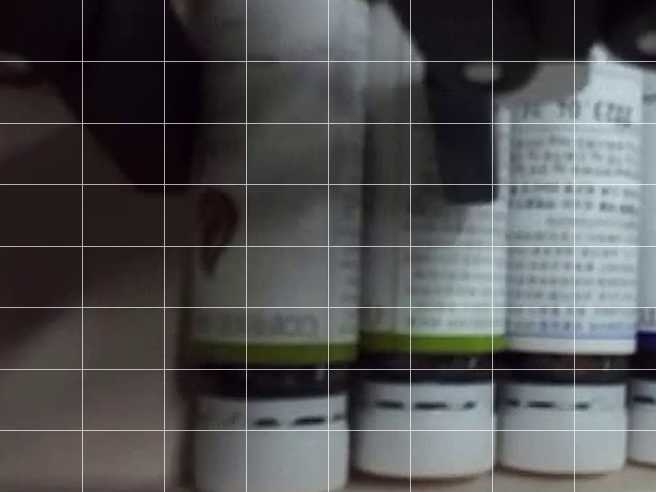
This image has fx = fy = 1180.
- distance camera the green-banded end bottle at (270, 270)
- 16.8 cm
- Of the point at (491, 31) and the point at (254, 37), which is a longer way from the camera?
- the point at (254, 37)
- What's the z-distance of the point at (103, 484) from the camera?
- 17.7 cm
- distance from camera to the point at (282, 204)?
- 16.8 cm
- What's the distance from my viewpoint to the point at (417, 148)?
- 17.5 cm
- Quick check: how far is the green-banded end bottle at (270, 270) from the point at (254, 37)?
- 3.2 cm
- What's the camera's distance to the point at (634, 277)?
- 18.9 cm
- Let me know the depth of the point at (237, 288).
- 16.8 cm
